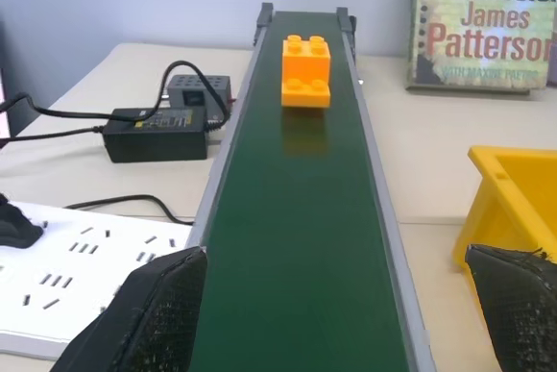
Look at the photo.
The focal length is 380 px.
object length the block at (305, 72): 5.3 cm
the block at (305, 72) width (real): 3.4 cm
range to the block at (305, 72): 27.4 cm
